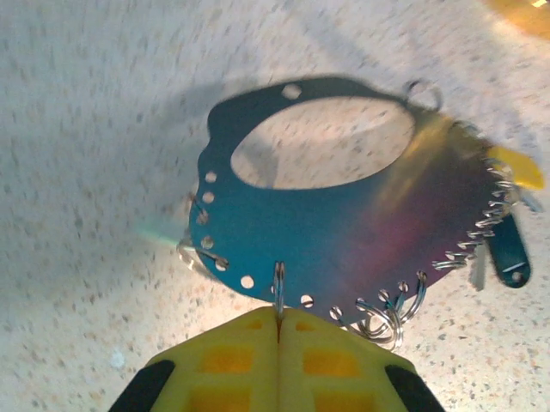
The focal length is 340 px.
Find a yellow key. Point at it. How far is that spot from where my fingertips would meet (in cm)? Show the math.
Where the fingertips would meet: pixel (279, 328), depth ≈ 9.3 cm
Yellow key: pixel (528, 175), depth ≈ 19.6 cm
Forward = object depth - fingertip depth = 19.6 - 9.3 = 10.3 cm
Right of the fingertips ≈ 14.9 cm
Down from the fingertips ≈ -5.2 cm
Distance = √(forward² + right² + down²) = √(10.3² + 14.9² + (-5.2)²) = 18.8 cm
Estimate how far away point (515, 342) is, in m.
0.185
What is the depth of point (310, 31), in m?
0.198
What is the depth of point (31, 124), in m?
0.173
